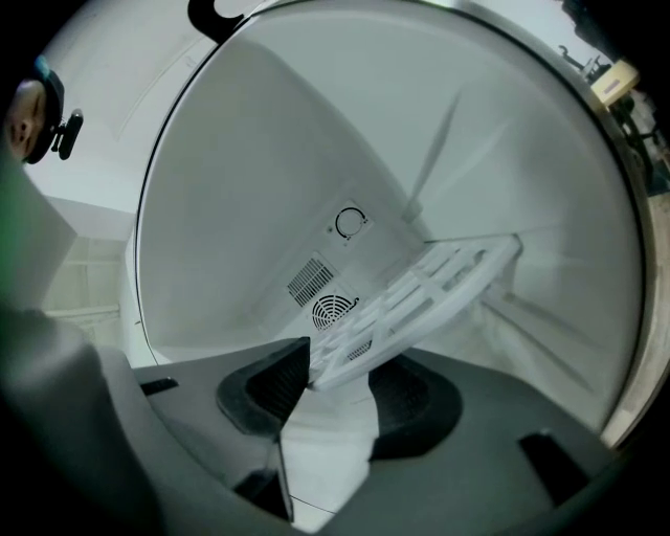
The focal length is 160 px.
nearer to lens (the round fan grille at (335, 310) / the point at (440, 203)) ... The point at (440, 203).
the point at (395, 229) distance from lens ... 209 millimeters.
farther item, the point at (198, 215) vs the slotted vent at (311, 280) ... The slotted vent at (311, 280).
